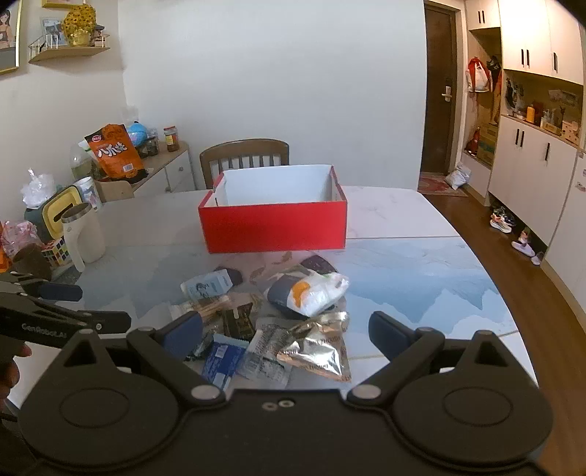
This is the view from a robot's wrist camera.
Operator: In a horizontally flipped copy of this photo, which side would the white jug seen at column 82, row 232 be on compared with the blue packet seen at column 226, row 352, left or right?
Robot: Right
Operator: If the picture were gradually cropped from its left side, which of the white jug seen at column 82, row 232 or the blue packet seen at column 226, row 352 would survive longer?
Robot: The blue packet
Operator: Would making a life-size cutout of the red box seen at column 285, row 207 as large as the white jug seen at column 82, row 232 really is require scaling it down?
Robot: Yes
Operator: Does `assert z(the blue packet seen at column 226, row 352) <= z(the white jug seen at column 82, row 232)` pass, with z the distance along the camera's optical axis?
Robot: Yes
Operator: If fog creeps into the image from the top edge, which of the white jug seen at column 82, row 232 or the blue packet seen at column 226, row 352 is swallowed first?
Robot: The white jug
